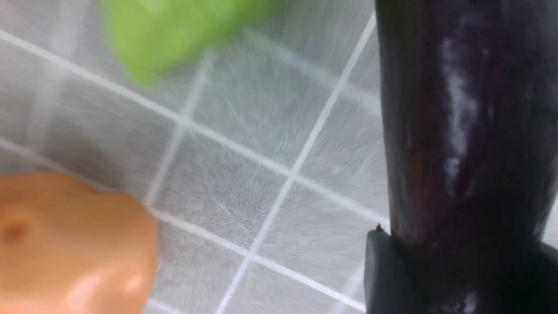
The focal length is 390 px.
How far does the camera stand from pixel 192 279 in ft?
0.56

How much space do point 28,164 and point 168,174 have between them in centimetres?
5.3

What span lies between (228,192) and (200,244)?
0.086ft

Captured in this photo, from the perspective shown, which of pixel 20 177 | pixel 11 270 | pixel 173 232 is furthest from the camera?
pixel 173 232

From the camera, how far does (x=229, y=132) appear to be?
0.15m

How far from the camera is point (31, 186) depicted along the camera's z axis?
0.432 ft

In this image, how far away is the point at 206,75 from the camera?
147mm

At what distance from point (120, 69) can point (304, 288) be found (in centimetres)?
11.5

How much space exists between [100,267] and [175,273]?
0.05m

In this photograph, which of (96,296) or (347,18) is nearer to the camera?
(96,296)

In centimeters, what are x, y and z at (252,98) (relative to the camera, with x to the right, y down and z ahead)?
(-1.3, -2.5, 15.0)

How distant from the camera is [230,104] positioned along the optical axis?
15.0 cm

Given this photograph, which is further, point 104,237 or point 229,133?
point 229,133

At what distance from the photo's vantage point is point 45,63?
0.14 m

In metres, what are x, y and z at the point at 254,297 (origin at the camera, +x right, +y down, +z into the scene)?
(-0.014, 0.058, 0.173)

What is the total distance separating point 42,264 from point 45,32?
8.2cm

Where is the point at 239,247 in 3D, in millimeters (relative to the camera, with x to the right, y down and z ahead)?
(-20, 35, 167)

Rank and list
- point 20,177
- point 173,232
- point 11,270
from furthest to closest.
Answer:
point 173,232, point 20,177, point 11,270

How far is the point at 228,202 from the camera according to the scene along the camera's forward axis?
16.1 centimetres

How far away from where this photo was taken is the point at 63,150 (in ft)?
0.50

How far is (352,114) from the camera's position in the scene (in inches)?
6.01

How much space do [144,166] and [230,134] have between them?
3.6cm
